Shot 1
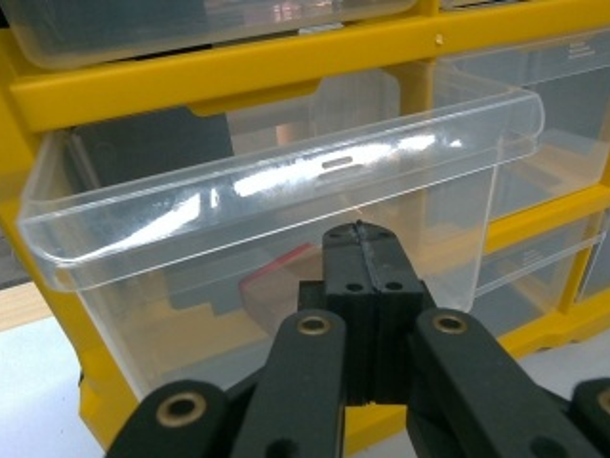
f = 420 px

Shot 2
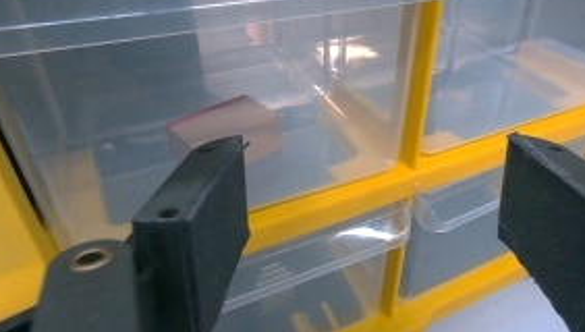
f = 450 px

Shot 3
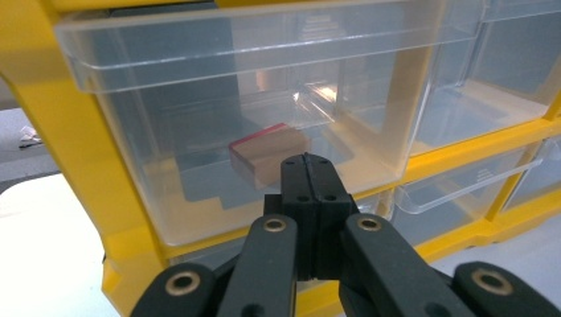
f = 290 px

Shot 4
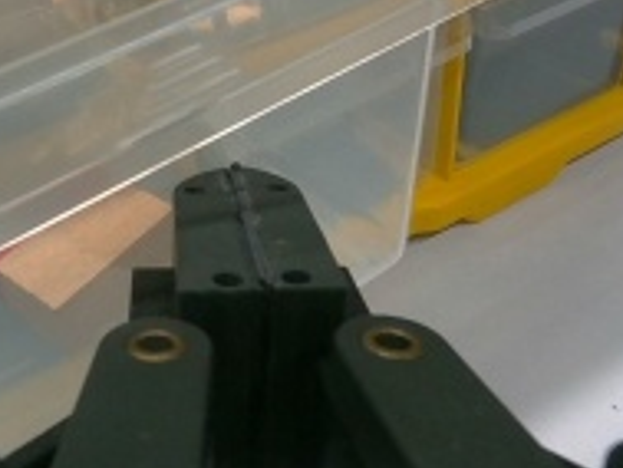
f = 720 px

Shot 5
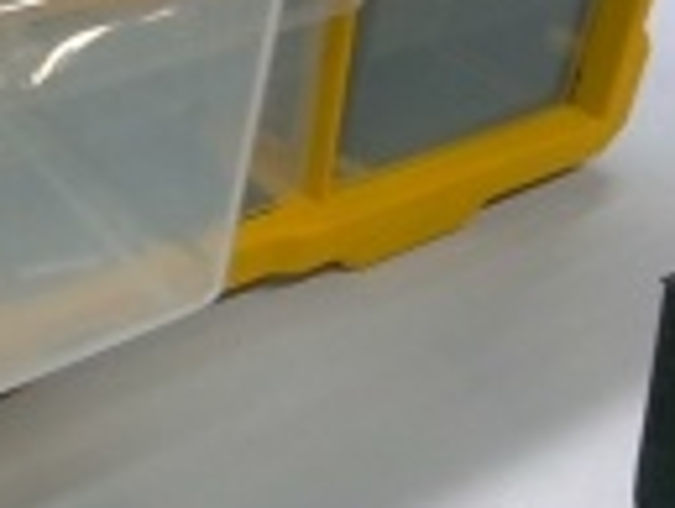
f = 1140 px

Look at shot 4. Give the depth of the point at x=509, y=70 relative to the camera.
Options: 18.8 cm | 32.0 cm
32.0 cm

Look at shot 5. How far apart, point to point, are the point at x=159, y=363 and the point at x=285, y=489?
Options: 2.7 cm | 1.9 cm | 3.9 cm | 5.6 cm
5.6 cm

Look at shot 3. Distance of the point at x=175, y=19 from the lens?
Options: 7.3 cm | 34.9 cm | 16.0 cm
7.3 cm

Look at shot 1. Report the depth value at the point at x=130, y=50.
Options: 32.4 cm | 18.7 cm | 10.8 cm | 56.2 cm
10.8 cm

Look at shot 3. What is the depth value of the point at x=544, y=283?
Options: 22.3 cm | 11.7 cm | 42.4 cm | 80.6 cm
22.3 cm

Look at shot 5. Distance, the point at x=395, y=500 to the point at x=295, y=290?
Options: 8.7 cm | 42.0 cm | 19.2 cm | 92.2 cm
8.7 cm

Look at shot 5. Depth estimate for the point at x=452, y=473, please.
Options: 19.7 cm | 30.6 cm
30.6 cm

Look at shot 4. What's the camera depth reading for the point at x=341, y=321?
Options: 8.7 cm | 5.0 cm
8.7 cm

